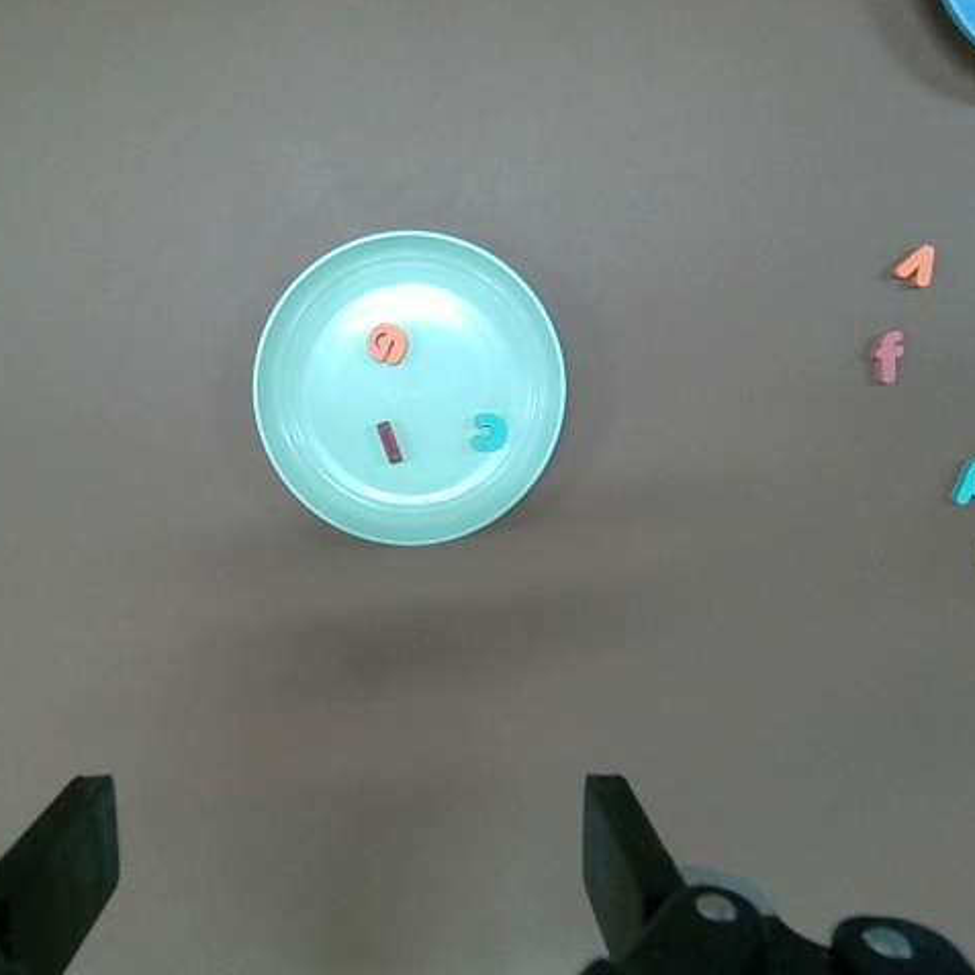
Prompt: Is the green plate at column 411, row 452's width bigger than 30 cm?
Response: no

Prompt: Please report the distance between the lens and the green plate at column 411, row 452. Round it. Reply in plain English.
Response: About 53 cm from the camera.

